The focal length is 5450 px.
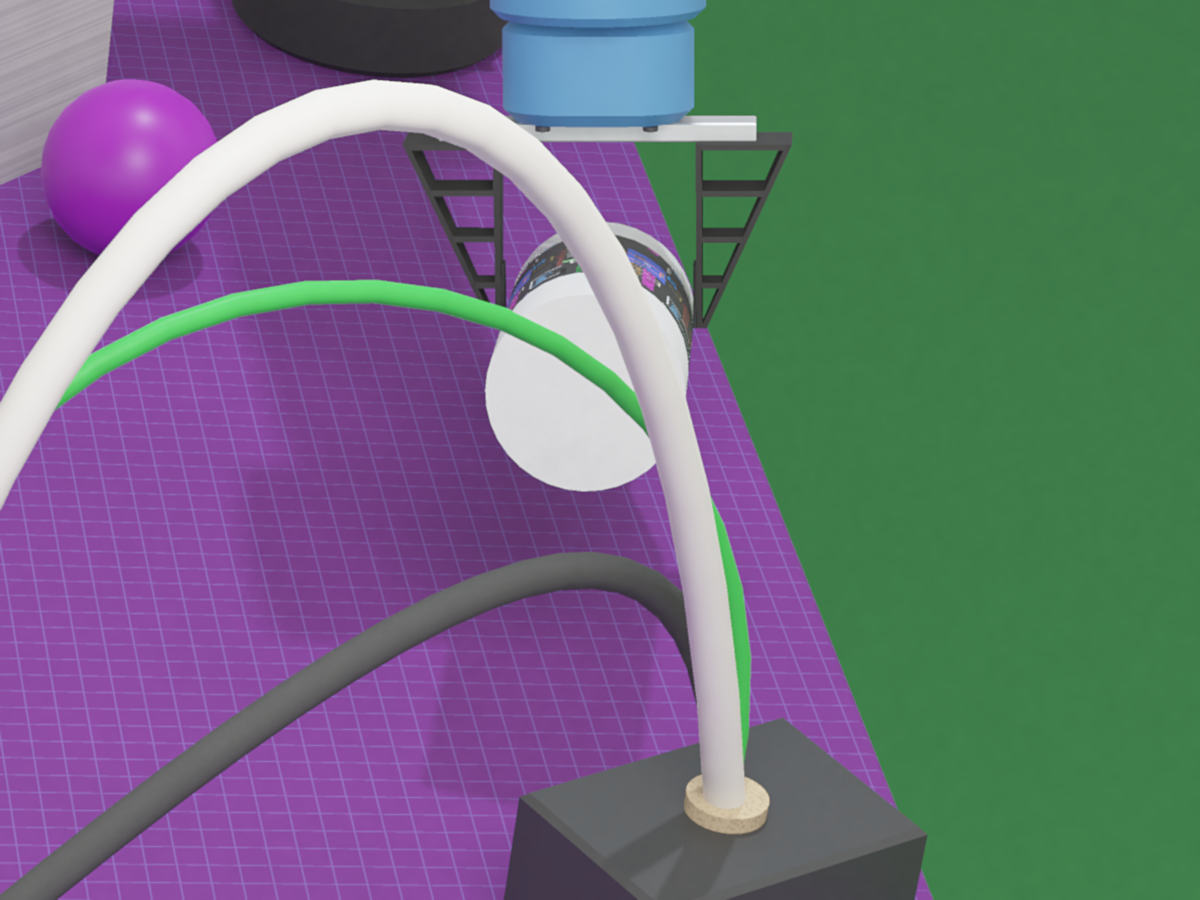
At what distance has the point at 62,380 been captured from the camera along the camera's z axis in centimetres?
130.5

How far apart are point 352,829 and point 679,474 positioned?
213 millimetres

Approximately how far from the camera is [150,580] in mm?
1732

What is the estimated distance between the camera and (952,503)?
146.76 inches

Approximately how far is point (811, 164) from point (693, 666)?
2648 millimetres

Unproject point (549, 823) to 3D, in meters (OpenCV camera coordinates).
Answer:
(-0.014, 0.106, 1.551)

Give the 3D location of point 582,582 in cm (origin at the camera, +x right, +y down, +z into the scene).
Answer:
(-0.5, 3.6, 149.4)

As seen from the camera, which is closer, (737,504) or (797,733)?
(797,733)

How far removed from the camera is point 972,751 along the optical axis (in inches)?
135.97

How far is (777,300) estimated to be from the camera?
3.95 m

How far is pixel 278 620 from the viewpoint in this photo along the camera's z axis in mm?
1722

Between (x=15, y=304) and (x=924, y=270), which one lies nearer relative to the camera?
(x=15, y=304)

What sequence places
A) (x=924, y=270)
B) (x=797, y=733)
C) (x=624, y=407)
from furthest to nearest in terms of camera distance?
(x=924, y=270) → (x=797, y=733) → (x=624, y=407)

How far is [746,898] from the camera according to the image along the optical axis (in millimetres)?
1534

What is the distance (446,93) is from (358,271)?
59.5 cm

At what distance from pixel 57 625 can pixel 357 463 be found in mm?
152

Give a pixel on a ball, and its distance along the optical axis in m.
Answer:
(118, 157), 1.876 m

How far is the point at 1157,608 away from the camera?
11.947 ft
